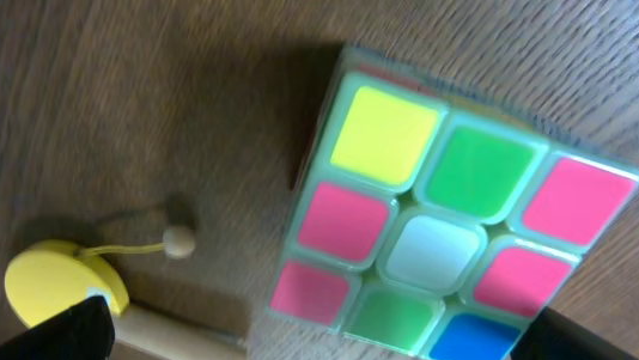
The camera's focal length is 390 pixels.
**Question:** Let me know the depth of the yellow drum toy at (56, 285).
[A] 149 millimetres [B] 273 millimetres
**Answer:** A

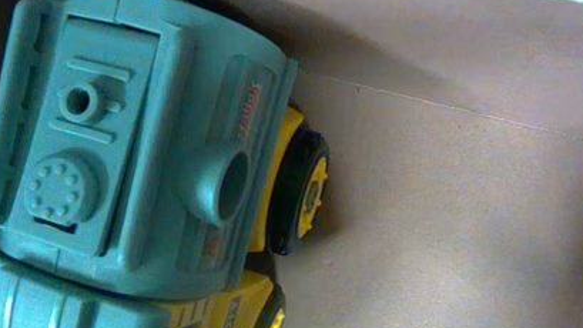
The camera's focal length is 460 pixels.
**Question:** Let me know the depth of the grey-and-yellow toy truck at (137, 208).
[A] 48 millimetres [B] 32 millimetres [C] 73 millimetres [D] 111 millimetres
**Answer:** C

